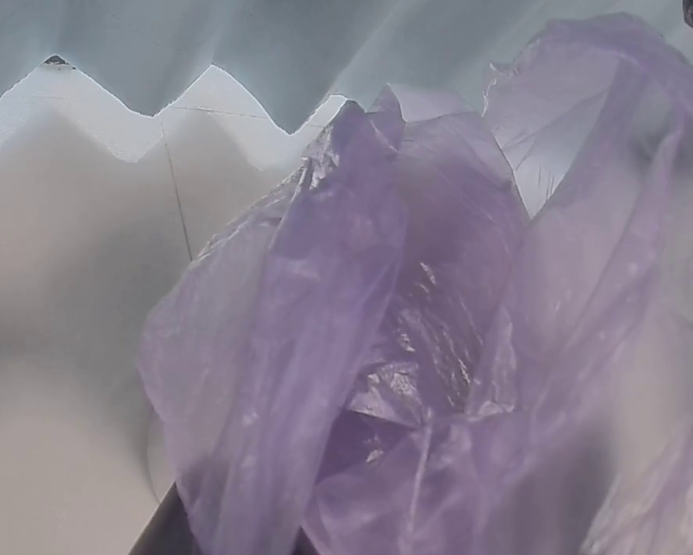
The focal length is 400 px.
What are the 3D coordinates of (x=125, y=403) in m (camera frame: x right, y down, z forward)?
(-0.172, 0.106, 0.282)

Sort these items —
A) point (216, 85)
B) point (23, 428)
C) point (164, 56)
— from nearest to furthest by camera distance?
point (23, 428) → point (164, 56) → point (216, 85)

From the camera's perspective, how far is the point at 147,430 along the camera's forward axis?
290mm

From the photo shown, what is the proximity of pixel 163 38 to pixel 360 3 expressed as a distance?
0.706 feet

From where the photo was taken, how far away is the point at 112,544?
0.772ft

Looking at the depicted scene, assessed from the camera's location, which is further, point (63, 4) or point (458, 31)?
point (458, 31)

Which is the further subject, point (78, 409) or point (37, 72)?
point (37, 72)

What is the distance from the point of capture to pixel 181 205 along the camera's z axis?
39.1 cm

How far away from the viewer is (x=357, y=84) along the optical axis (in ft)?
1.794

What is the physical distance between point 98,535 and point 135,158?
0.366 m

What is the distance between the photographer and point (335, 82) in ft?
1.544

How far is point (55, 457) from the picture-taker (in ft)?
0.760

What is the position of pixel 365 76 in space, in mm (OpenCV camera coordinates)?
(39, -277, 537)

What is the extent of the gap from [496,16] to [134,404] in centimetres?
65.4

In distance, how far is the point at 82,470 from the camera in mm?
241

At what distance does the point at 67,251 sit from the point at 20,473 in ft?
0.632

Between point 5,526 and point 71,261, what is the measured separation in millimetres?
226

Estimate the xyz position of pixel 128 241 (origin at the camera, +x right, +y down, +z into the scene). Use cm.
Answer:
(-20.1, -3.3, 33.7)

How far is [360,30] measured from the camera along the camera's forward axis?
412mm

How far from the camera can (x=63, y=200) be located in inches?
12.11

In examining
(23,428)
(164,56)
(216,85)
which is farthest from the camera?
(216,85)

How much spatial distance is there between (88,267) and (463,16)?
1.886ft

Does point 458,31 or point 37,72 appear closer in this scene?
point 37,72
